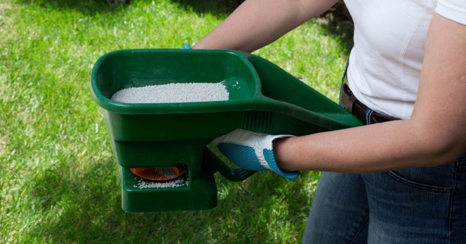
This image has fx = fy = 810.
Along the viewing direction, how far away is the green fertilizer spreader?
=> 109.6 centimetres
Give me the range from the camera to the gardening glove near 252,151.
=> 115.0 centimetres
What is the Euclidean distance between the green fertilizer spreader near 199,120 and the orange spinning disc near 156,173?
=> 16.7 centimetres
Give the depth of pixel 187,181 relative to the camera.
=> 120.0 centimetres
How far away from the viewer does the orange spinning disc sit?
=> 122.5 centimetres
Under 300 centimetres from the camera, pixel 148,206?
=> Yes
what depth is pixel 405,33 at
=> 108.5 centimetres
